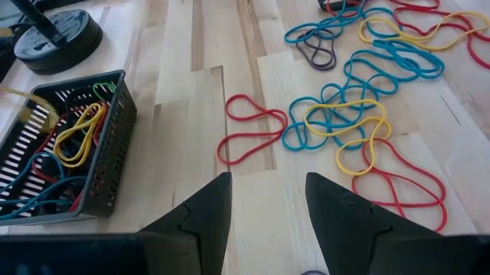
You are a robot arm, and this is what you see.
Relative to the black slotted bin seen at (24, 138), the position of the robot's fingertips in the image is lower.
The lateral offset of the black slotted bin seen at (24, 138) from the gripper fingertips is 23.6 centimeters left.
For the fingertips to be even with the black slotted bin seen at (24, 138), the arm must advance 13.7 centimeters.
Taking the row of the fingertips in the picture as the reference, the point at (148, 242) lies below it.
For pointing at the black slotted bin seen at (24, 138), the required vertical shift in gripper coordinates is down.
